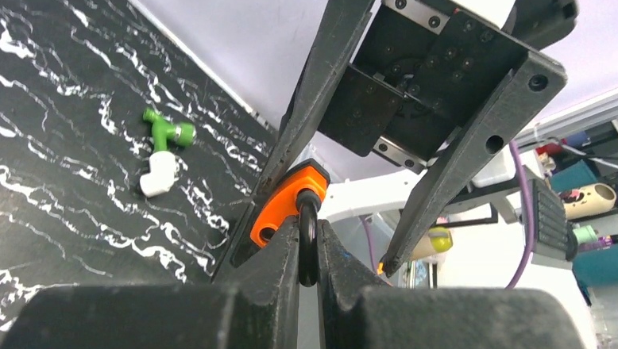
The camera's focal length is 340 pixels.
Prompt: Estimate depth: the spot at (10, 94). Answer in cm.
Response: I'd estimate 45.1 centimetres.

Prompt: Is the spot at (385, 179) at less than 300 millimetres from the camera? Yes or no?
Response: no

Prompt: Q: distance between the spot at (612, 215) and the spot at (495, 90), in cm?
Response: That's roughly 308.3 centimetres.

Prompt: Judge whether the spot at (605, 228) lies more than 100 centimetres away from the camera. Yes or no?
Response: yes

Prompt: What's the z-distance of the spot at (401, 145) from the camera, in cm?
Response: About 22.4 centimetres.

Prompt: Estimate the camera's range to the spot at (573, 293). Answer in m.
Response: Close to 2.029 metres.

